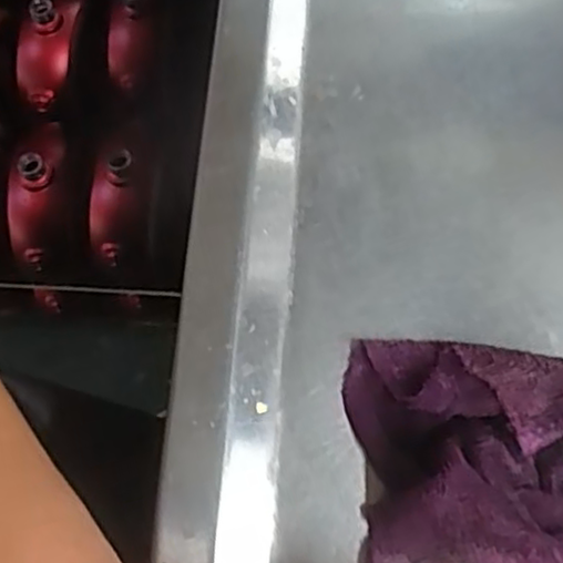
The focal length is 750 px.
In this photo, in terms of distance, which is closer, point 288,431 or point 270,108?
point 288,431

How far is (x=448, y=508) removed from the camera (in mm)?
266

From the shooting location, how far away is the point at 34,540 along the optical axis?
22.0 cm

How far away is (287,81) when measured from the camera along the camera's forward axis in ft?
1.13

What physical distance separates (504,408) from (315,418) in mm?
70

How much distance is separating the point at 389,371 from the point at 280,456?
2.11 inches

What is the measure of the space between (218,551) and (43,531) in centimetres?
7.6

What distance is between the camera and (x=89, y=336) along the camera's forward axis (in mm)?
926

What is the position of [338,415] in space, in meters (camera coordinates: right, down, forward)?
(0.021, 0.051, 0.307)

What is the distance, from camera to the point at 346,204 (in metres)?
0.33

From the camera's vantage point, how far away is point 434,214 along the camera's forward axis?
1.099 ft

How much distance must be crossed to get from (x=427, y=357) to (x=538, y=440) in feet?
0.15

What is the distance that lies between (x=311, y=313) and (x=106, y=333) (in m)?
0.65

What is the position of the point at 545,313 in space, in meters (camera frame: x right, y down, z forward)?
(0.106, 0.011, 0.325)

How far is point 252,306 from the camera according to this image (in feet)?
1.02

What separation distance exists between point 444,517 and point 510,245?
122mm

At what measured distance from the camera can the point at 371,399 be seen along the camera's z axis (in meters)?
0.31

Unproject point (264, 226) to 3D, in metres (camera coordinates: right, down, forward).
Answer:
(-0.008, -0.025, 0.322)

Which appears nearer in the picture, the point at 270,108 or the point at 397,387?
the point at 397,387

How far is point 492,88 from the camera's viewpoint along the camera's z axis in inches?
23.23
